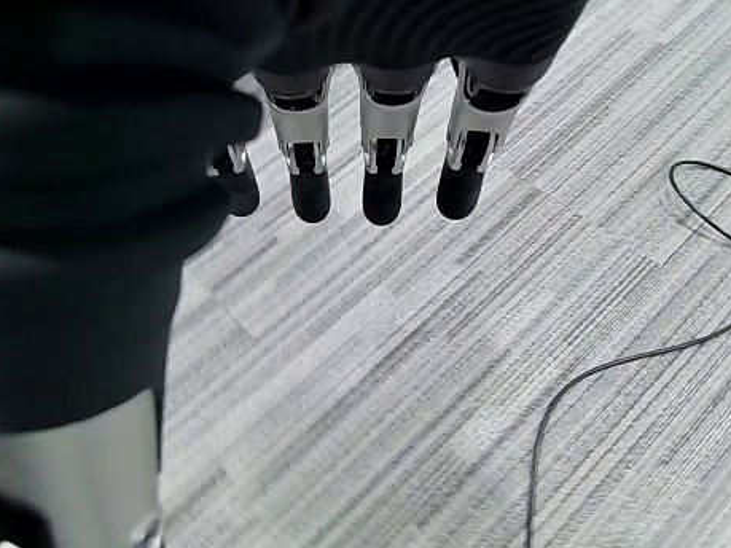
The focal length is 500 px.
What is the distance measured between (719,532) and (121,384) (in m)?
0.676

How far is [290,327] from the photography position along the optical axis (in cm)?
70.8

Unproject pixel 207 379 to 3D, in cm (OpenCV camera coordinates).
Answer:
(-22.1, 14.8, 67.9)

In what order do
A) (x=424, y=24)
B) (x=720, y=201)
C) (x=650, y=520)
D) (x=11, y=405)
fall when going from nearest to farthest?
(x=11, y=405) → (x=424, y=24) → (x=650, y=520) → (x=720, y=201)

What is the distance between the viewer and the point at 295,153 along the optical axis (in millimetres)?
167

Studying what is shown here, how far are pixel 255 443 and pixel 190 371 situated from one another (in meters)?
0.148

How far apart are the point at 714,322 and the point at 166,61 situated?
771 millimetres

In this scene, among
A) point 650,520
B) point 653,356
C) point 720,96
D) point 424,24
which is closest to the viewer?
point 424,24

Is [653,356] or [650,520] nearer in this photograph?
[650,520]

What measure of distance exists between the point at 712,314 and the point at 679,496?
247 mm

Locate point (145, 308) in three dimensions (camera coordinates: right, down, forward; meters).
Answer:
(-0.027, 0.004, 0.060)

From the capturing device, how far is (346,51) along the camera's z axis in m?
0.094

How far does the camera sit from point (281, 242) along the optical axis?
789mm

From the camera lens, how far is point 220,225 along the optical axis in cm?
6.9

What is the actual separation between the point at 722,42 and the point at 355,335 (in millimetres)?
827

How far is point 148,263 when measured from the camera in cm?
5.8

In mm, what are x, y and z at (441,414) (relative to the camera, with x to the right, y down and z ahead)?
(96, 178, 622)

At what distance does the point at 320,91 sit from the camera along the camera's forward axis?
0.468 ft

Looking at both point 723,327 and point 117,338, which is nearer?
point 117,338

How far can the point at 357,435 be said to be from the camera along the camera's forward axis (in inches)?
24.31

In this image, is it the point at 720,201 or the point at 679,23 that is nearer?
the point at 720,201

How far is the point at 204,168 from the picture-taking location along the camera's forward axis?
0.211 feet

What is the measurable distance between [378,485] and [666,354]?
398 mm
